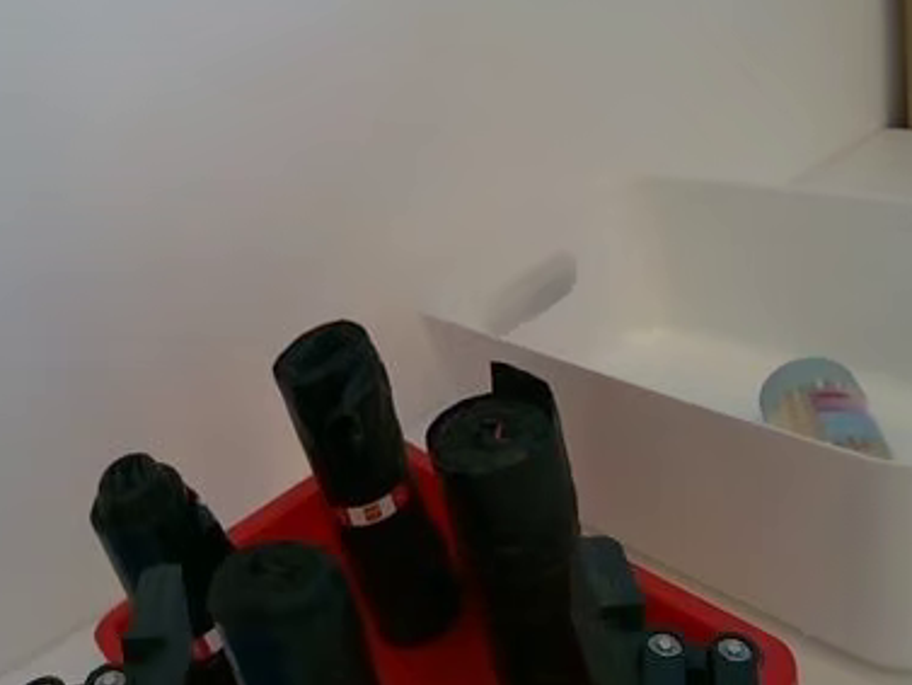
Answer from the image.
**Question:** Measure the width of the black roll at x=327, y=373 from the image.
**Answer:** Approximately 1.5 inches

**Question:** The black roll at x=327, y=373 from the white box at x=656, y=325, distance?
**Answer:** Approximately 13.1 inches

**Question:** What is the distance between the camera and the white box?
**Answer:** Approximately 25.2 inches

